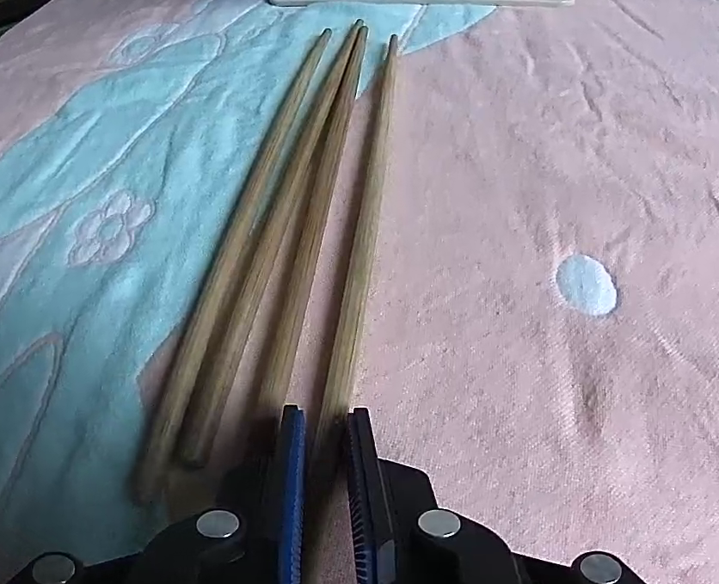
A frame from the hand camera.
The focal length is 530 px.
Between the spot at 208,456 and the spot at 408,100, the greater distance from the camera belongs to the spot at 408,100.
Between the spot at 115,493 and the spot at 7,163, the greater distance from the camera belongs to the spot at 7,163.
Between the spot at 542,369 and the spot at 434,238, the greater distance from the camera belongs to the spot at 434,238.
